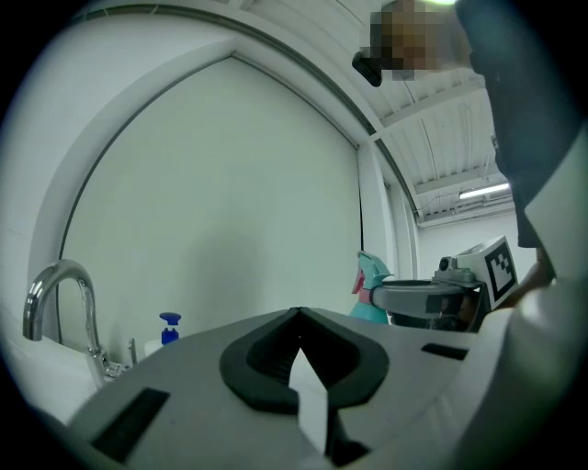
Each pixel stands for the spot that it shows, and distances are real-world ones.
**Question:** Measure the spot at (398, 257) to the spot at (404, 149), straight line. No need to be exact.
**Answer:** 1.52 meters.

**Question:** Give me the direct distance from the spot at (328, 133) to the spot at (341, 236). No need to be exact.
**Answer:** 0.92 meters.

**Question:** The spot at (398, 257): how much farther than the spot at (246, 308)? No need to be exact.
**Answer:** 1.13 meters.

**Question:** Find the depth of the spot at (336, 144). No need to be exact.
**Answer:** 1.08 meters.

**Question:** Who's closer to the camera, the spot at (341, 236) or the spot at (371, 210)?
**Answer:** The spot at (341, 236).

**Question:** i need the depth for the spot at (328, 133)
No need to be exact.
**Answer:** 1.04 meters.

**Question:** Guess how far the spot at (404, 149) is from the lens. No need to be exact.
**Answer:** 1.46 meters.

